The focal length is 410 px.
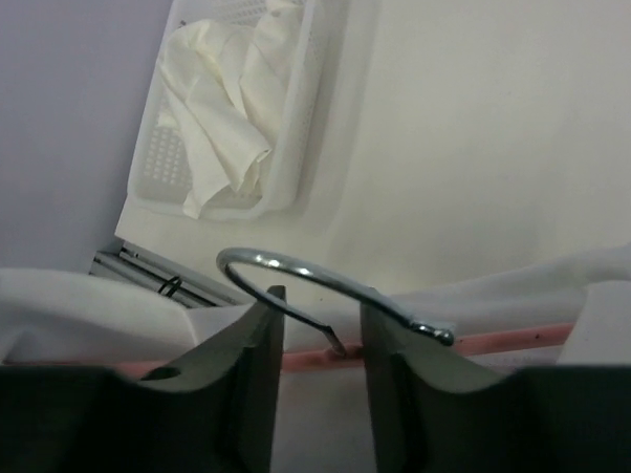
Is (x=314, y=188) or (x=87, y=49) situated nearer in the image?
(x=314, y=188)

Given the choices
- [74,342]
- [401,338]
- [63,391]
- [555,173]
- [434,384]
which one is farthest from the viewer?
[555,173]

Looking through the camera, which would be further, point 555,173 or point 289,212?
point 289,212

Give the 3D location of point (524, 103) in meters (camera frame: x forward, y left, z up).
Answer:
(0.446, -0.231, 0.147)

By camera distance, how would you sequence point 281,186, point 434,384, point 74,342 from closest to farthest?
point 434,384 < point 74,342 < point 281,186

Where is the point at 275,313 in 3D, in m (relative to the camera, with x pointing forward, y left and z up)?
(0.118, 0.012, -0.022)

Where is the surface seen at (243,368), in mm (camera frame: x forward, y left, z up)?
(81, 14, -26)

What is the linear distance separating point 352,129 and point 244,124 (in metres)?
0.148

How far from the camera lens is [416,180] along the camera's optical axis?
19.37 inches

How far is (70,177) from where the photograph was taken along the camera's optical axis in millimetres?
706

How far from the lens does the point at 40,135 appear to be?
65.2cm

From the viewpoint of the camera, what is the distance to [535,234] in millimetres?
416

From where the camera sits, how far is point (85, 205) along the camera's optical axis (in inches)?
29.16

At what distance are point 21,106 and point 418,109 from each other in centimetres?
58.0

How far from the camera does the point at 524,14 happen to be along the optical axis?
0.465m

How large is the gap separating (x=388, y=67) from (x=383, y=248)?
24.2 centimetres

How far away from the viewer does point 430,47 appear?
1.695 feet

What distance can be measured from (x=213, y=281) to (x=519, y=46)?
0.509 m

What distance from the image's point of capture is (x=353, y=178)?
53.5cm

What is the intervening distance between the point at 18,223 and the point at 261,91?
0.469 m

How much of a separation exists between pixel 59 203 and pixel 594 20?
2.627ft

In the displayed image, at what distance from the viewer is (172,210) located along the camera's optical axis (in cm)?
53.9
